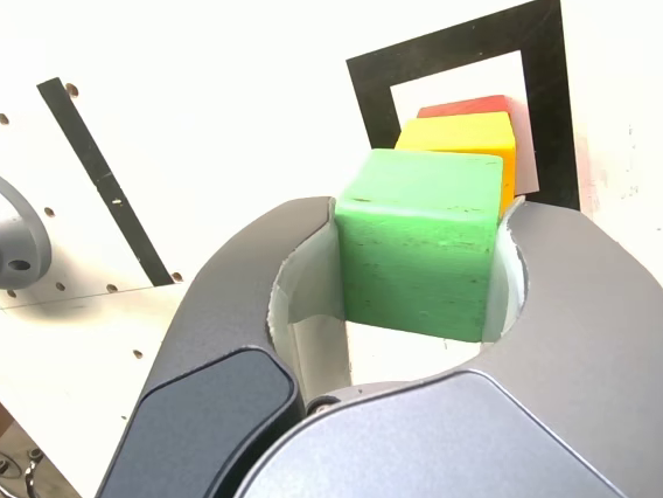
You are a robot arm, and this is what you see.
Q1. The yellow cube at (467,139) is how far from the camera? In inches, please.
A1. approx. 6.2in

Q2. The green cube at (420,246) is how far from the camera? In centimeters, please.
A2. approx. 10.6cm

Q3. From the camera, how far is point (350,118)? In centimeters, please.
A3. approx. 23.9cm

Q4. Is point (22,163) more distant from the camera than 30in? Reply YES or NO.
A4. NO

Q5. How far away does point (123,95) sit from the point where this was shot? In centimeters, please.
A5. approx. 26.7cm

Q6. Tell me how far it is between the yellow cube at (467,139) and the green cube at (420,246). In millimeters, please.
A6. approx. 68mm

